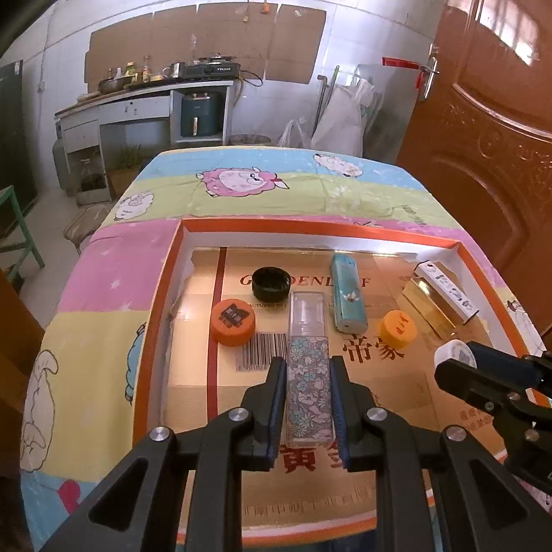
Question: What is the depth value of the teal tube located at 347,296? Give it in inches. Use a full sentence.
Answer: In this image, the depth of the teal tube located at 347,296 is roughly 7.7 in.

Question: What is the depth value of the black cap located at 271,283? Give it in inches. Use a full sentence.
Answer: In this image, the depth of the black cap located at 271,283 is roughly 7.8 in.

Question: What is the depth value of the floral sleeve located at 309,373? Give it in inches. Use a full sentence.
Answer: In this image, the depth of the floral sleeve located at 309,373 is roughly 4.4 in.

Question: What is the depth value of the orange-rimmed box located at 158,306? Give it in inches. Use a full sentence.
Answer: In this image, the depth of the orange-rimmed box located at 158,306 is roughly 5.8 in.

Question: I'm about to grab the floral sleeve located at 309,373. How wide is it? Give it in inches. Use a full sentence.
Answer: The width across the floral sleeve located at 309,373 works out to 0.7 in.

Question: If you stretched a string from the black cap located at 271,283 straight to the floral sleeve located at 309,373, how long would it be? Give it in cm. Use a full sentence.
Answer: The distance separating the black cap located at 271,283 and the floral sleeve located at 309,373 is roughly 10.2 cm.

